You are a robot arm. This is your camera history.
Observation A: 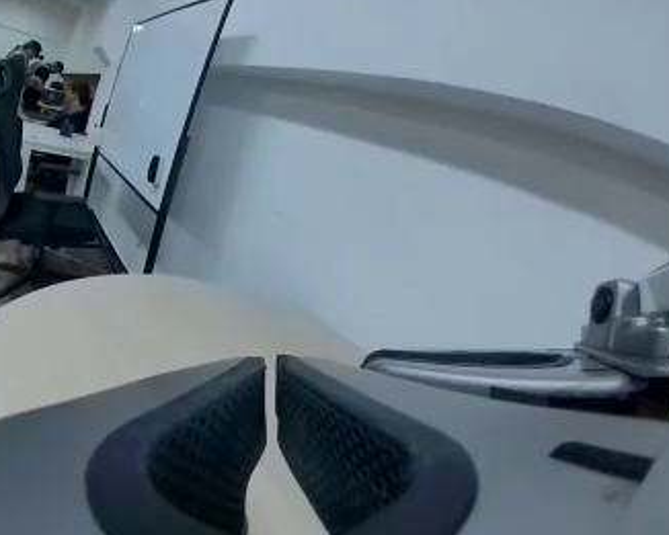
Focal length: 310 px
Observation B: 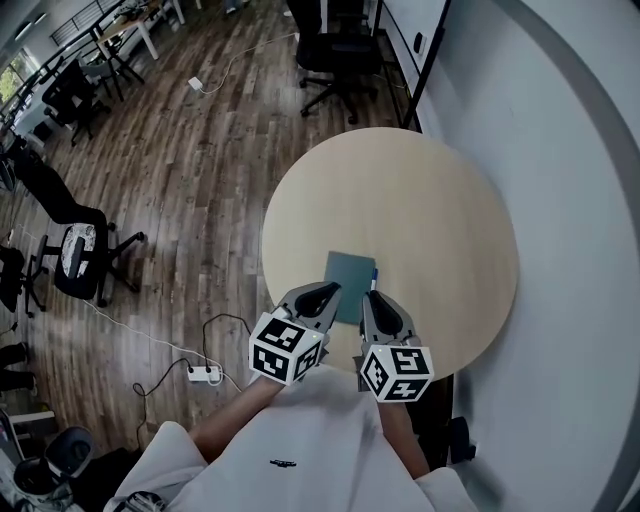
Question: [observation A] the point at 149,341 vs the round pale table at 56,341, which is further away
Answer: The more distant is the point at 149,341.

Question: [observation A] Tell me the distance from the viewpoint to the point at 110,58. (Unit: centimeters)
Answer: 193.2 centimetres or so.

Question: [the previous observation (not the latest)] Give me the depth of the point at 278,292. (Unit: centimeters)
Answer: I'd estimate 112.8 centimetres.

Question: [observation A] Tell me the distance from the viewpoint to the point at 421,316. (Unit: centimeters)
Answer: Roughly 84.5 centimetres.

